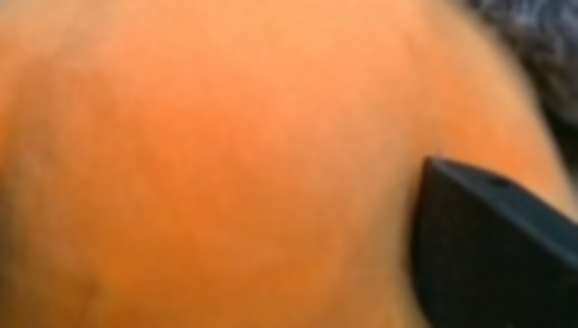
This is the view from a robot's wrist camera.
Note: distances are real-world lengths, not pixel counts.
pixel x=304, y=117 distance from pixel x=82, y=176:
30 mm
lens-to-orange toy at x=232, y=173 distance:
87 mm
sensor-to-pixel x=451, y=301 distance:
96 mm
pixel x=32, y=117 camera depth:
89 mm
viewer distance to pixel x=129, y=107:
86 mm
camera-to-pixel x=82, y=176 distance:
85 mm
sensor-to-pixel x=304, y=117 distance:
91 mm
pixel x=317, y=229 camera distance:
90 mm
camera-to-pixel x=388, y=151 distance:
98 mm
